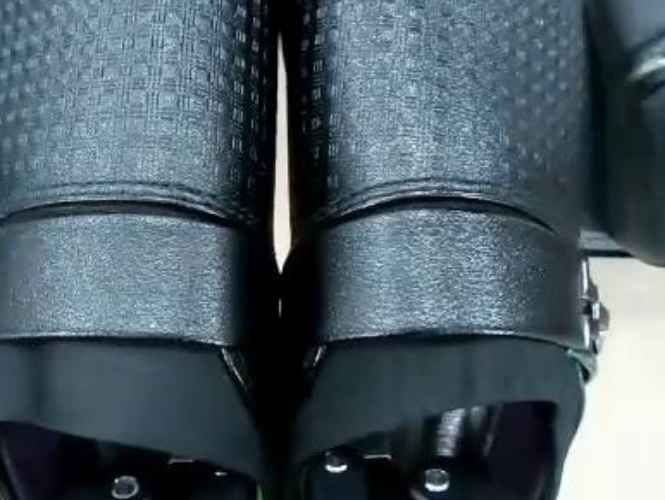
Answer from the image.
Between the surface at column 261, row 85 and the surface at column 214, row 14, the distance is 1.8 centimeters.
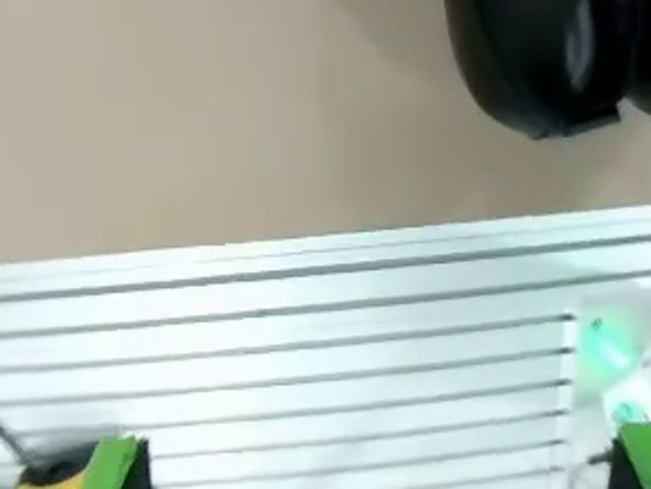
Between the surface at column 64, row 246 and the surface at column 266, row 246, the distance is 18.2 centimeters.
